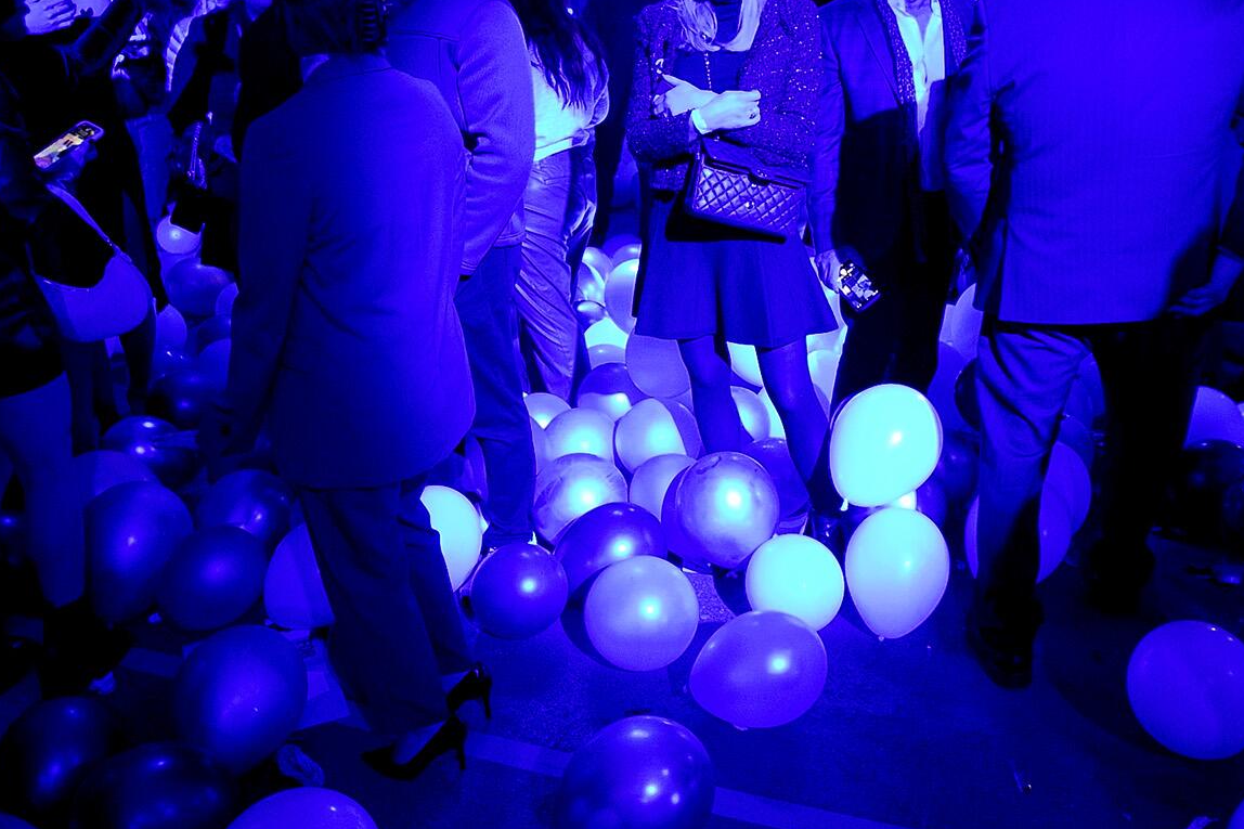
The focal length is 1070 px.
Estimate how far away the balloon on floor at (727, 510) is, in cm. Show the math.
Edges: (660, 512), (779, 512)
True span ≈ 30.9 cm
Apparent span = 779 - 660 = 119 px
Depth = focal length × true span / apparent span = 1070 × 30.9 / 119 = 277.8 cm
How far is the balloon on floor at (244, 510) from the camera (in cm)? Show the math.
Edges: (205, 489), (293, 518)
True span ≈ 25.7 cm
Apparent span = √((293 - 205)² + (518 - 489)²) = 93 px
Depth = focal length × true span / apparent span = 1070 × 25.7 / 93 = 295.7 cm
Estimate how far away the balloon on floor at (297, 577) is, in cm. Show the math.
Edges: (295, 526), (323, 627)
True span ≈ 26.7 cm
Apparent span = √((323 - 295)² + (627 - 526)²) = 105 px
Depth = focal length × true span / apparent span = 1070 × 26.7 / 105 = 272.1 cm
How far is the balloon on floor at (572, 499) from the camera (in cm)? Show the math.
Edges: (535, 497), (628, 497)
True span ≈ 26.6 cm
Apparent span = 628 - 535 = 93 px
Depth = focal length × true span / apparent span = 1070 × 26.6 / 93 = 306.0 cm
